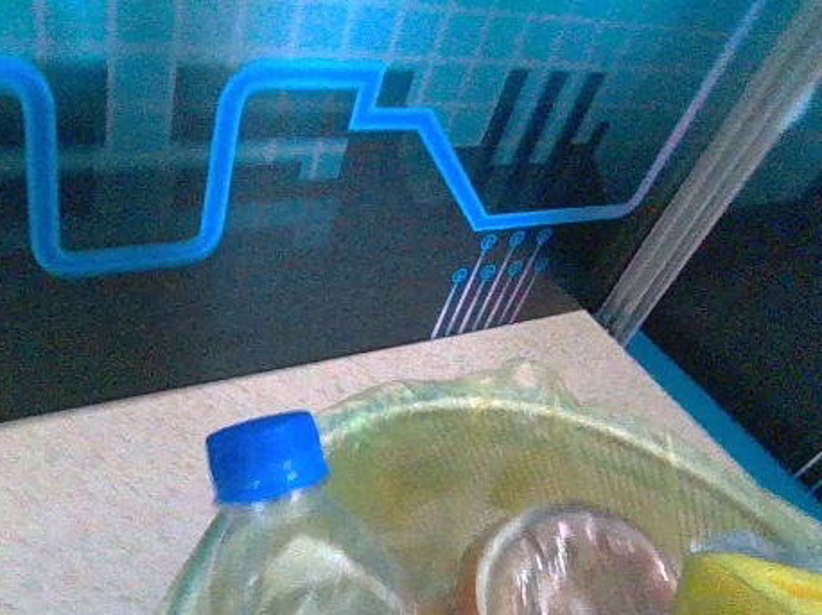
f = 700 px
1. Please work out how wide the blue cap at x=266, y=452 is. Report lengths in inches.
about 1.2 in
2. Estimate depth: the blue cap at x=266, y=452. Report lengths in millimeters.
about 174 mm
